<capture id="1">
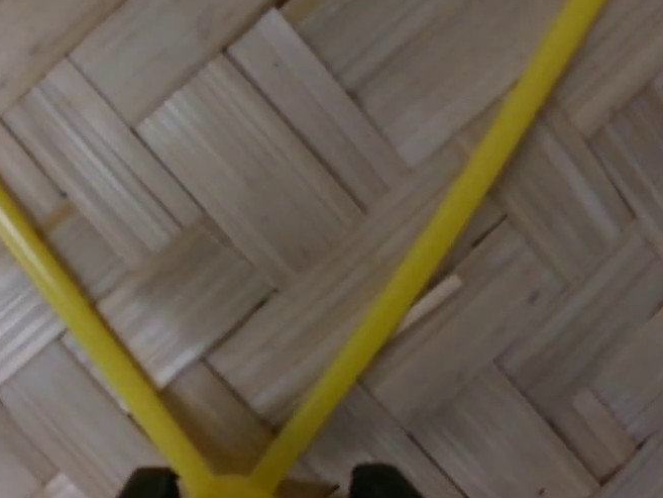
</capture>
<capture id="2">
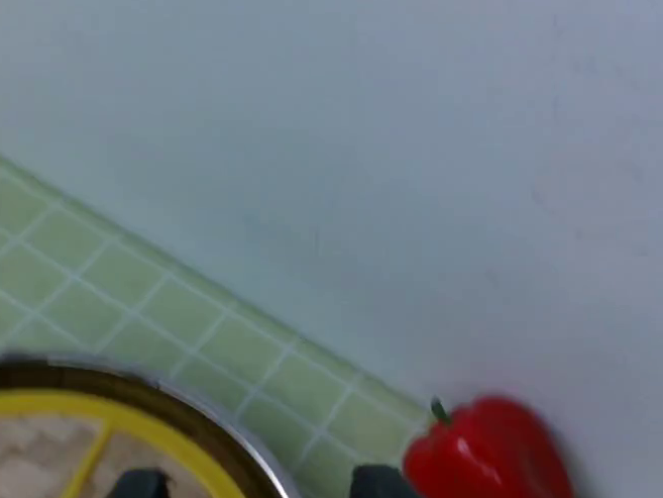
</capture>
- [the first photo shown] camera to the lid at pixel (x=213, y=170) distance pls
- About 132 mm from the camera.
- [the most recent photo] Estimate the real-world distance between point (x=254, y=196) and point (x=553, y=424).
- About 215 mm.
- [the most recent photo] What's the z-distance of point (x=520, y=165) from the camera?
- Close to 419 mm.
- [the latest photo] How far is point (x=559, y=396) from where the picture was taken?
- Its depth is about 514 mm.
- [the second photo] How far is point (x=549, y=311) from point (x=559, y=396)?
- Around 66 mm, point to point.
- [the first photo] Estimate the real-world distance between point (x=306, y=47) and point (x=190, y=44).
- ~16 mm
